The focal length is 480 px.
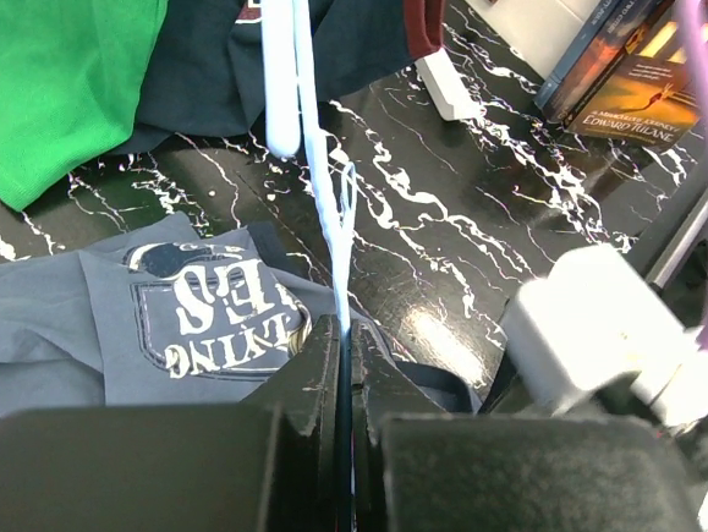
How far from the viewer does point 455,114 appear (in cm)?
47.1

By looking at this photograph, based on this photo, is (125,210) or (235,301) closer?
(235,301)

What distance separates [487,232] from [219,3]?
11.99 inches

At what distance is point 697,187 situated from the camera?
0.531 meters

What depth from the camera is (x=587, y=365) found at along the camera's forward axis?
0.141m

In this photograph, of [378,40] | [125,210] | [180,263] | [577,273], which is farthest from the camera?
[125,210]

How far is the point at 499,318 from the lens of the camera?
40.1 centimetres

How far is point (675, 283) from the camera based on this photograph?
0.452 m

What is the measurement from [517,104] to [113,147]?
41.1 cm

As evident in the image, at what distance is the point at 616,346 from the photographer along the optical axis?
0.145 metres

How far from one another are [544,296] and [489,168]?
34.6 cm

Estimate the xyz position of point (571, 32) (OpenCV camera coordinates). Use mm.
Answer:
(232, -249, 502)

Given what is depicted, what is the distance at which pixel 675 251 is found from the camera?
0.476 meters

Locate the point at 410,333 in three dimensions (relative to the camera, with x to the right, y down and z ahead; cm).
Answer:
(4.4, 5.3, 37.7)

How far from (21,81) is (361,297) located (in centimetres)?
31.9

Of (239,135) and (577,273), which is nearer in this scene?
(577,273)

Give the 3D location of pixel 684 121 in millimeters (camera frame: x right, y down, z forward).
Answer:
(353, -154, 503)

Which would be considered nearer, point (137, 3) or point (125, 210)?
point (137, 3)

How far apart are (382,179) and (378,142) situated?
43 mm

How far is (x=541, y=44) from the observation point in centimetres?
53.8

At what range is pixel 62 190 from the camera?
1.207 feet

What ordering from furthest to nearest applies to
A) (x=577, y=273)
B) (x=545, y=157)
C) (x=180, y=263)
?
(x=545, y=157), (x=180, y=263), (x=577, y=273)

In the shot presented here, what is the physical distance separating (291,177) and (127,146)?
0.136 meters
